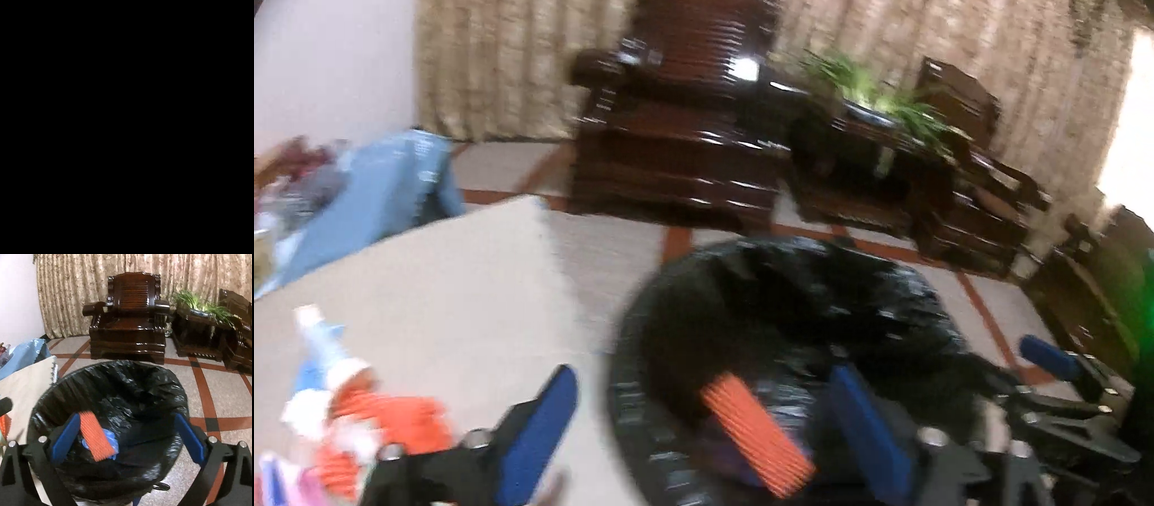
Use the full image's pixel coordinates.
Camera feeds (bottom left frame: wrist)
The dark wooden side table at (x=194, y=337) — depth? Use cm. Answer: 132.9 centimetres
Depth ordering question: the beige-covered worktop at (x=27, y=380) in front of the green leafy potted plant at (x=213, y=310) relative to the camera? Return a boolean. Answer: true
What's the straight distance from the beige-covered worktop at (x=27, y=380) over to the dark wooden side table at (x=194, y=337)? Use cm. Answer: 166.8 centimetres
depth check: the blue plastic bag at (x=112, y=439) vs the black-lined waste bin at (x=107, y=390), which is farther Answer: the black-lined waste bin
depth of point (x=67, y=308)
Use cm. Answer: 173.9 centimetres
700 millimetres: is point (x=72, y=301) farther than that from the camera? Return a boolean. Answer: true
